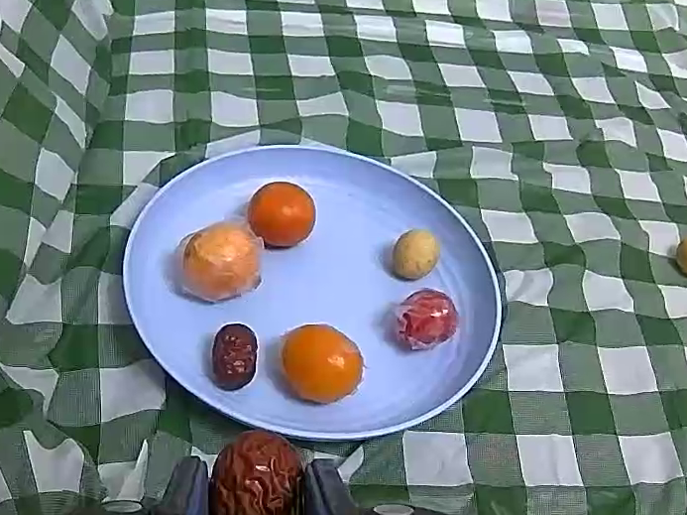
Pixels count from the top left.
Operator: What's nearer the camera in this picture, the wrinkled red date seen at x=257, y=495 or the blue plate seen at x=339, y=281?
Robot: the wrinkled red date
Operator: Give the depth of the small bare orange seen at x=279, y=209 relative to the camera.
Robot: 40.7 cm
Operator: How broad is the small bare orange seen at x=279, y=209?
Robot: 3.7 cm
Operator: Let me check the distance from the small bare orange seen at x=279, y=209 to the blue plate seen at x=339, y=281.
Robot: 5.2 cm
